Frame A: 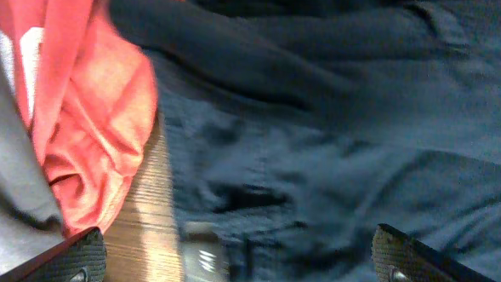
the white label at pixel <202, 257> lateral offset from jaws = left 1.0 inches
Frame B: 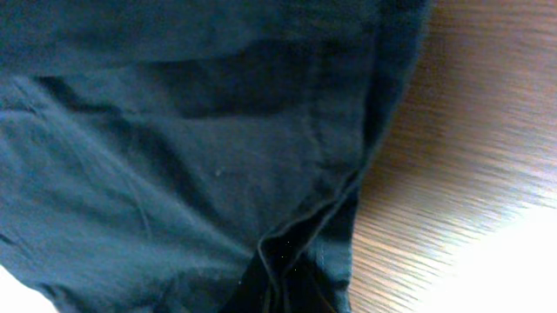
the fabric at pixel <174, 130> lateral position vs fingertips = left 1.6 inches
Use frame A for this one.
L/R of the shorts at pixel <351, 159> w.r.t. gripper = right
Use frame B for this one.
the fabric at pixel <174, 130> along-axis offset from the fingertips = 1.3 inches
